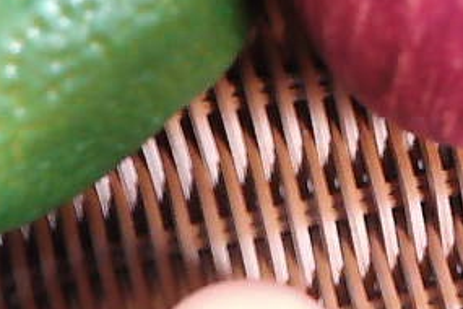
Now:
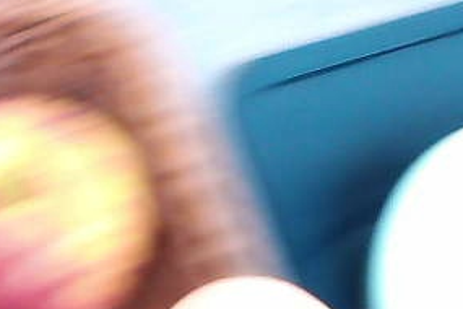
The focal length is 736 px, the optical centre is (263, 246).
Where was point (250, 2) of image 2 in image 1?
out of view
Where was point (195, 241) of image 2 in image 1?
out of view
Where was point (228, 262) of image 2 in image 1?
out of view
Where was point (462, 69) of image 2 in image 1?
out of view
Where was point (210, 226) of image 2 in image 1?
out of view
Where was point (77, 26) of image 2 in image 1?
out of view
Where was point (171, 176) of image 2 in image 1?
out of view
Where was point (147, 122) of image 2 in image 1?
out of view
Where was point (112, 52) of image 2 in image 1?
out of view
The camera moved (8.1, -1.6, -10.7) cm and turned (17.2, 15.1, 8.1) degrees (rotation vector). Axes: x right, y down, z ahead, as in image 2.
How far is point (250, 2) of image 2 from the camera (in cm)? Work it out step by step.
Same point in image 1: out of view, so can't triangulate
Estimated depth ≈ 32.8 cm
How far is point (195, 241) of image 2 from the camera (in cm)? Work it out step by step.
Same point in image 1: out of view, so can't triangulate
Estimated depth ≈ 22.1 cm
